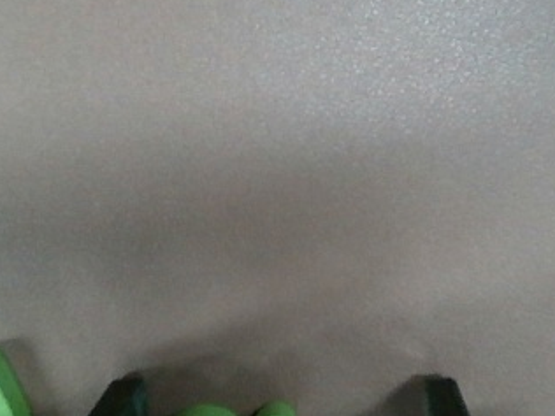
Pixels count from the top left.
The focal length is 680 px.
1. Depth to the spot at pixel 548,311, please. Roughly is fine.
About 15 centimetres
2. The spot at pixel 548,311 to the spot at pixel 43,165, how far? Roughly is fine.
About 12 centimetres
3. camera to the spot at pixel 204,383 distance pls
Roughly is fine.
About 16 centimetres
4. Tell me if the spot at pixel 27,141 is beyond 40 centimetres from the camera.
No
